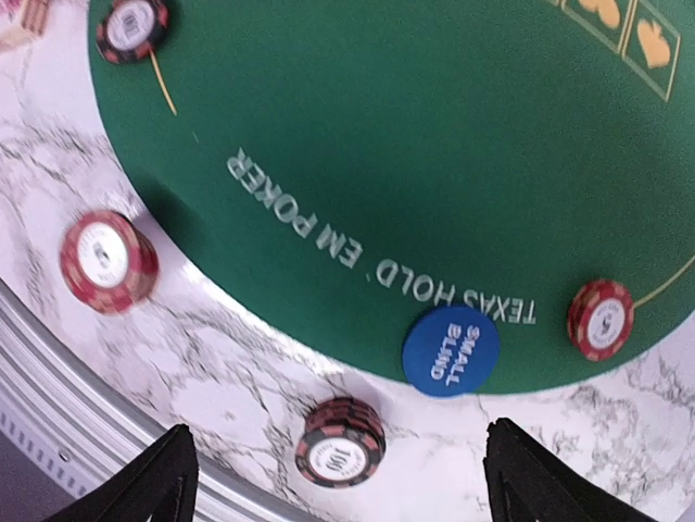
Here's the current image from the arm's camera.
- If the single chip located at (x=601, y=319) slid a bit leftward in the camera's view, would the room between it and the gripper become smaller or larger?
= smaller
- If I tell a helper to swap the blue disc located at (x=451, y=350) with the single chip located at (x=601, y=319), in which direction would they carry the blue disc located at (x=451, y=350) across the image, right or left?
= right
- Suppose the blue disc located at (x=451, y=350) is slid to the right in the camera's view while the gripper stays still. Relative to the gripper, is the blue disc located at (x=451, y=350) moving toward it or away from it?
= away from it
